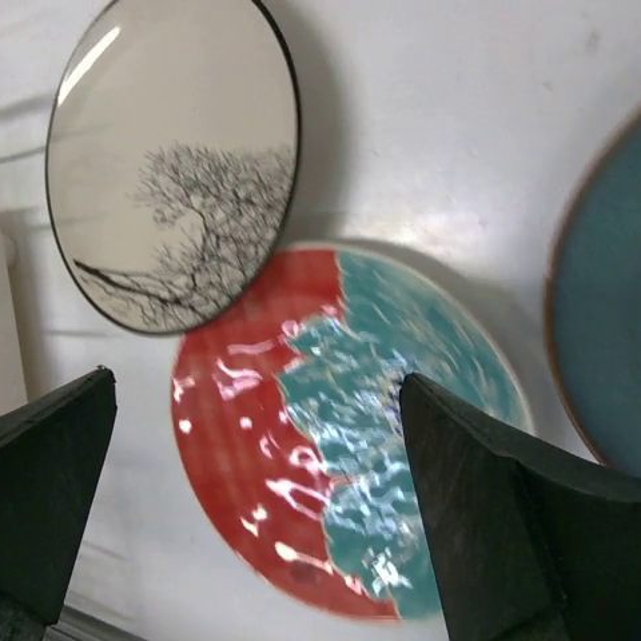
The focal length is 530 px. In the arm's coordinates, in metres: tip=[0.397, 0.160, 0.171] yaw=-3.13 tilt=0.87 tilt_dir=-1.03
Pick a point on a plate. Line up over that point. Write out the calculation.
Plate: at (286, 386)
Where the gripper would land: (406, 320)
Gap right in the image ≈ -0.075 m
Gap up in the image ≈ -0.047 m
Image right, in the arm's axes = (cos(yaw), sin(yaw)) = (cos(-3.13), sin(-3.13)) = (-1.000, -0.012)
Image up, in the arm's axes = (-sin(yaw), cos(yaw)) = (0.012, -1.000)
Move = gap right × image right + gap up × image up = -0.075 × (-1.000, -0.012) + (-0.047) × (0.012, -1.000) = (0.074, 0.048) m
Goal = tip + move = (0.397, 0.160) + (0.074, 0.048) = (0.471, 0.208) m
Distance to move = √(0.074² + 0.048²) = 0.088 m
Lined up before moving (within 0.02 m)? 0.088 ≥ 0.02, so no
